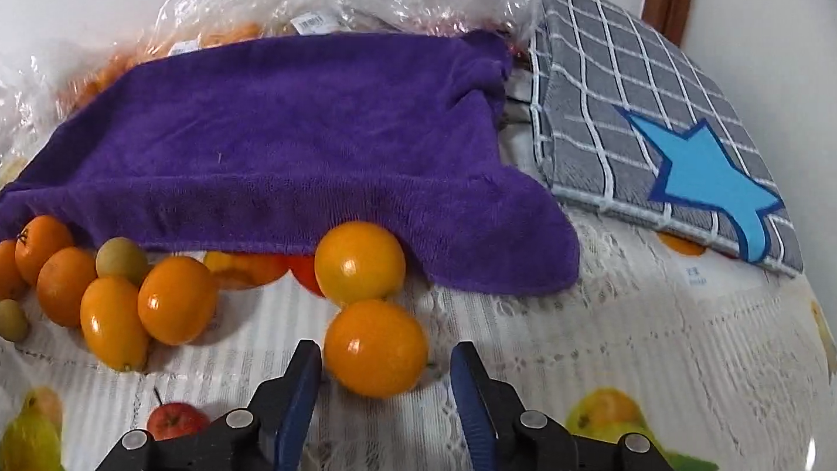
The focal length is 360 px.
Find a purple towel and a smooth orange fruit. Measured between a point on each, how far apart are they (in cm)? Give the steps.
Purple towel: at (248, 146), depth ≈ 21.0 cm
Smooth orange fruit: at (376, 352), depth ≈ 10.5 cm
Offset in the image plane ≈ 12.9 cm
Depth offset = 21.0 - 10.5 = 10.5 cm
Straight-line distance = √(offset in the image plane² + depth offset²) = √(12.9² + 10.5²) = 16.6 cm
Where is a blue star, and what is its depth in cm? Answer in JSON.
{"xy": [685, 167], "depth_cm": 17.8}
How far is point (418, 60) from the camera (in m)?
0.26
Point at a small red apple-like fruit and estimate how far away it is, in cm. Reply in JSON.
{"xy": [177, 419], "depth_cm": 9.4}
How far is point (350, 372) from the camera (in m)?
0.11
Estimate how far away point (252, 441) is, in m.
0.07
